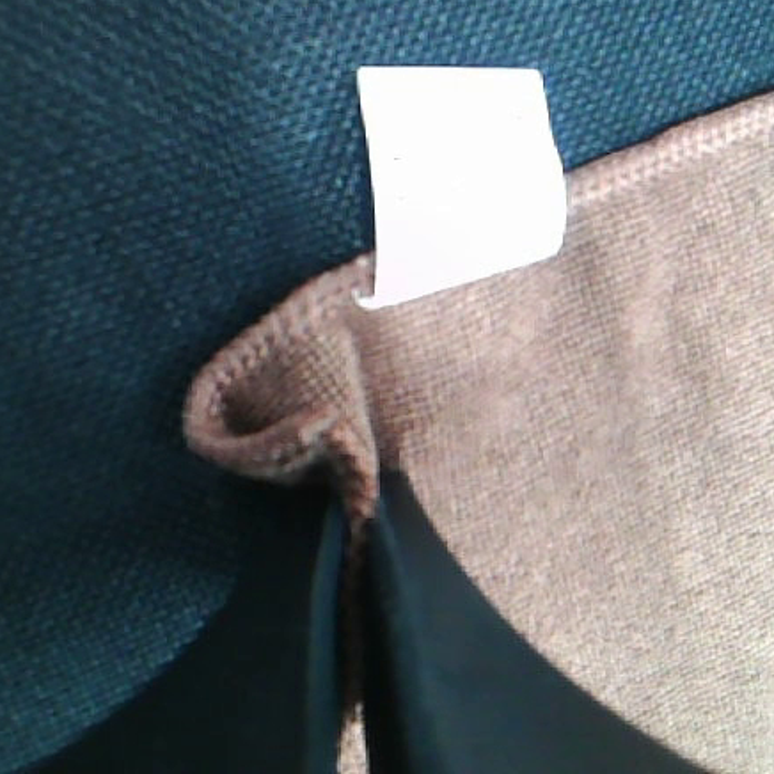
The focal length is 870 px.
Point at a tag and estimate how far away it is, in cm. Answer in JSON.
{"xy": [462, 183], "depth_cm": 11.6}
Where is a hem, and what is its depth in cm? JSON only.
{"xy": [283, 437], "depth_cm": 10.5}
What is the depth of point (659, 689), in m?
0.14
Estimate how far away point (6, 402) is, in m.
0.10
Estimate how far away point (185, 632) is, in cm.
11.6
